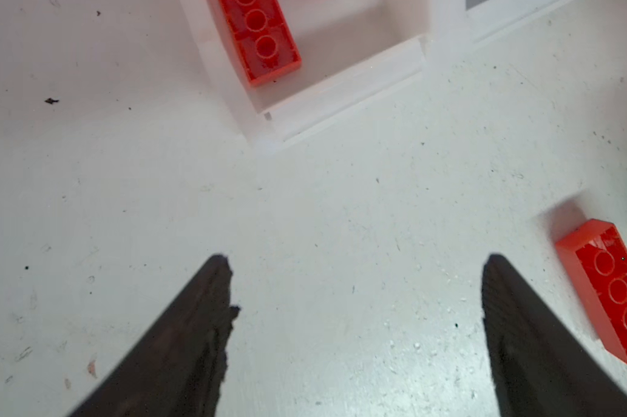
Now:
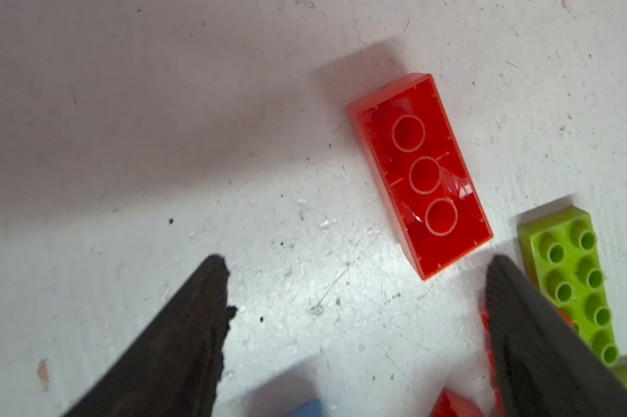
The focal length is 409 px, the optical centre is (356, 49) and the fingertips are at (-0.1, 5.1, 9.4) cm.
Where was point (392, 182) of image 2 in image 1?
[597, 296]
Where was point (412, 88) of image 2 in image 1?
[603, 232]
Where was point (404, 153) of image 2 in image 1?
[603, 276]
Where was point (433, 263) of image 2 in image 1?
out of view
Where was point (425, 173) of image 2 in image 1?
[618, 289]
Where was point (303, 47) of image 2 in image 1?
[520, 204]
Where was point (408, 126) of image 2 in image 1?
[603, 258]
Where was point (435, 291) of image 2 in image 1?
out of view
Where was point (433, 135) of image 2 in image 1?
[620, 264]
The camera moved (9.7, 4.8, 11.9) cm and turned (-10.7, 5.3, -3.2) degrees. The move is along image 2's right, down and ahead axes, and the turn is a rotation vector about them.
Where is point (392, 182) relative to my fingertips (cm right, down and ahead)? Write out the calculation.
In image 1: (597, 296)
Lens distortion: small
With the camera's turn undone = (597, 296) rotated by (10.7, -5.3, 3.2) degrees = (520, 203)
Parallax in x = 520 - 392 = 128 px
Pixels from centre = 520 - 356 = 164 px
Depth = (focal length × move right - pixels from centre × move ahead) / parallax = (409 × 9.7 - 164 × 11.9) / 128 = (3967.3 - 1951.6) / 128 = 2015.7 / 128 = 15.7 cm
Right of the camera ≈ 1.4 cm
Down from the camera ≈ 4.8 cm
From the fingertips = (right, down, depth) - fingertips = (1.4, 4.8, 15.7) - (-0.1, 5.1, 9.4) = (1.5, -0.3, 6.3) cm
Between the fingers? no
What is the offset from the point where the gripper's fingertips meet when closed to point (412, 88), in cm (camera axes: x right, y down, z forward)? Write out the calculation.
In image 1: (603, 232)
Lens distortion: small
With the camera's turn undone = (603, 232) rotated by (10.7, -5.3, 3.2) degrees = (533, 151)
Parallax in x = 533 - 412 = 121 px
Pixels from centre = 533 - 356 = 177 px
Depth = (focal length × move right - pixels from centre × move ahead) / parallax = (409 × 9.7 - 177 × 11.9) / 121 = (3967.3 - 2106.3) / 121 = 1861 / 121 = 15.4 cm
Right of the camera = (x - centre x) × depth / focal length = (412 - 356) × 15.4 / 409 = 2.1 cm
Down from the camera = (y - centre y) × depth / focal length = (88 - 49) × 15.4 / 409 = 1.5 cm
From the fingertips = (right, down, depth) - fingertips = (2.1, 1.5, 15.4) - (-0.1, 5.1, 9.4) = (2.2, -3.6, 6.0) cm
Between the fingers? no
